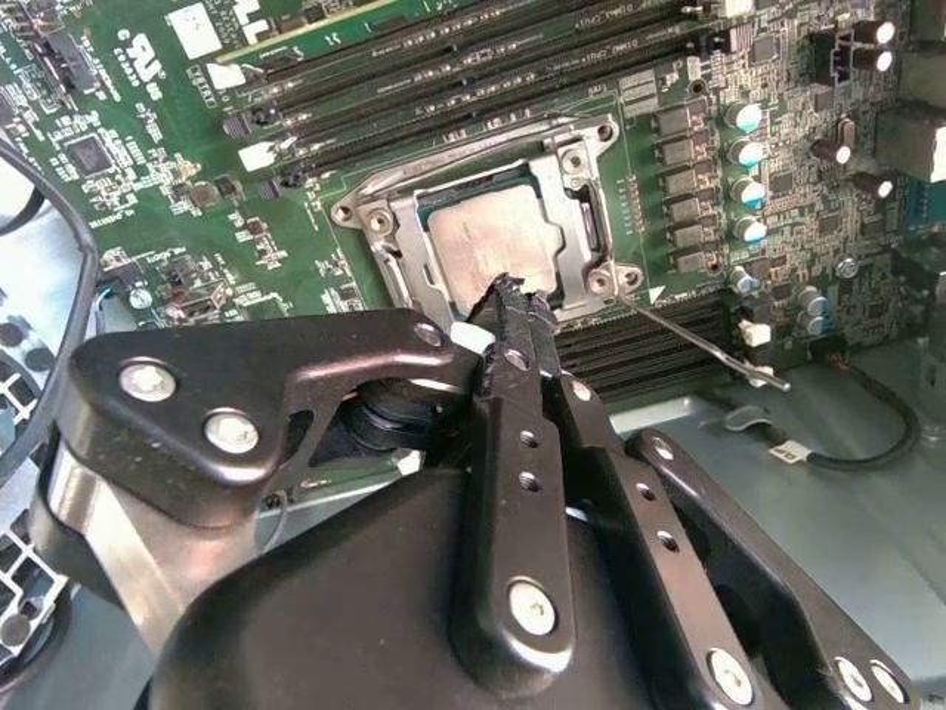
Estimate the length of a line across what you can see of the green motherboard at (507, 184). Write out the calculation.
True size: about 30.0 cm
Edges: (61, 184), (915, 184)
Apparent size = 915 - 61 = 854 px
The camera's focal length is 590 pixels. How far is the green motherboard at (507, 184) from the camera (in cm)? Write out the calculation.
Depth = focal length * true size / apparent size = 590 * 30.0 / 854 = 20.7 cm
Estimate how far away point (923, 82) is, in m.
0.180
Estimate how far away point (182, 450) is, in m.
0.064
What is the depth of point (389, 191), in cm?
20.2
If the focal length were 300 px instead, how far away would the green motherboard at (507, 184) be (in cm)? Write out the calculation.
Depth = focal length * true size / apparent size = 300 * 30.0 / 854 = 10.5 cm
